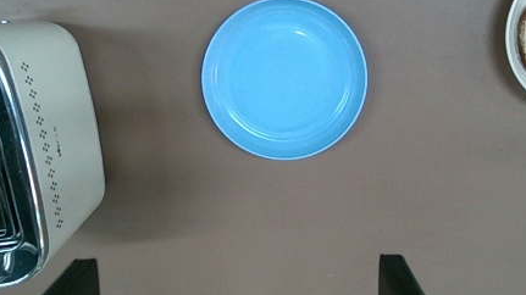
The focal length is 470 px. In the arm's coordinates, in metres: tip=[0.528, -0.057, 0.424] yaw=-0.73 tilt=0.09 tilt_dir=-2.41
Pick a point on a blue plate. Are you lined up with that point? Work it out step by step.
Blue plate: pixel (284, 77)
Going straight down, the gripper lands at: (267, 77)
Error right in the image ~ 0.022 m
Error up in the image ~ -0.001 m
Image right, in the arm's axes = (cos(yaw), sin(yaw)) = (cos(-0.73), sin(-0.73)) = (0.745, -0.667)
Image up, in the arm's axes = (-sin(yaw), cos(yaw)) = (0.667, 0.745)
Move = error right * image right + error up * image up = 0.022 * (0.745, -0.667) + (-0.001) * (0.667, 0.745) = (0.016, -0.015) m
Goal = tip + move = (0.528, -0.057) + (0.016, -0.015) = (0.544, -0.072) m
Length of the move = sqrt(0.016**2 + (-0.015)**2) = 0.022 m
Lined up (within 0.02 m)? 0.022 >= 0.02, so no
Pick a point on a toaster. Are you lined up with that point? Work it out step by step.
Toaster: pixel (55, 120)
Going straight down, the gripper lands at: (267, 77)
Error right in the image ~ -0.214 m
Error up in the image ~ -0.024 m
Image right, in the arm's axes = (cos(yaw), sin(yaw)) = (cos(-0.73), sin(-0.73)) = (0.745, -0.667)
Image up, in the arm's axes = (-sin(yaw), cos(yaw)) = (0.667, 0.745)
Move = error right * image right + error up * image up = -0.214 * (0.745, -0.667) + (-0.024) * (0.667, 0.745) = (-0.175, 0.125) m
Goal = tip + move = (0.528, -0.057) + (-0.175, 0.125) = (0.353, 0.068) m
Length of the move = sqrt((-0.175)**2 + 0.125**2) = 0.215 m
Lined up (within 0.02 m)? 0.215 >= 0.02, so no
